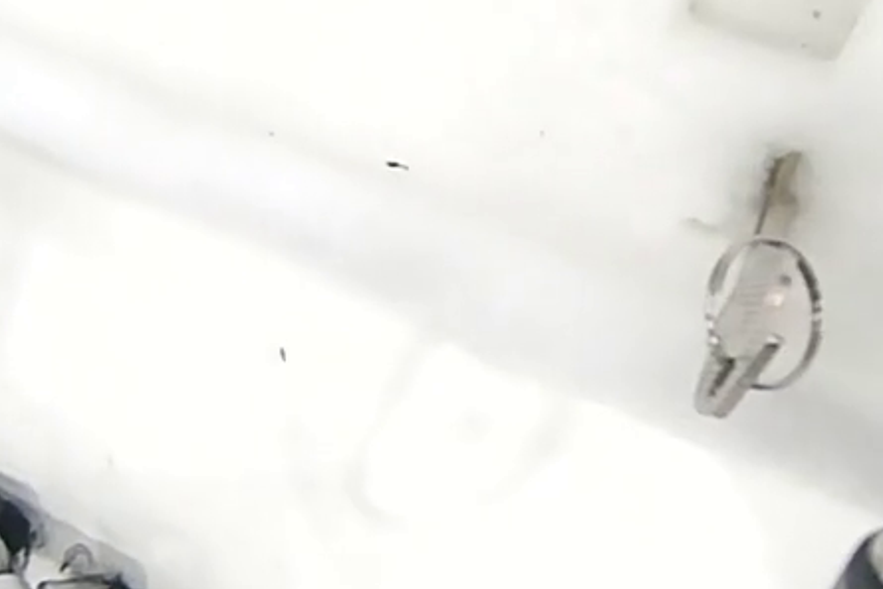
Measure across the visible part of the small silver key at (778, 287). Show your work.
True size ~ 1.6 cm
Edge pixels: (709, 279), (820, 292)
Size in the image = sqrt((820 - 709)**2 + (292 - 279)**2) = 112 px
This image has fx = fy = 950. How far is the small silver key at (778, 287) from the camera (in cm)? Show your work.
Depth = focal length * true size / size in the image = 950 * 1.6 / 112 = 13.6 cm
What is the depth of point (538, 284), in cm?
15.6
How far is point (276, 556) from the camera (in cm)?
26.6
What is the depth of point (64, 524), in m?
0.30
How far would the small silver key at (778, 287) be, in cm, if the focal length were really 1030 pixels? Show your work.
Depth = focal length * true size / size in the image = 1030 * 1.6 / 112 = 14.7 cm
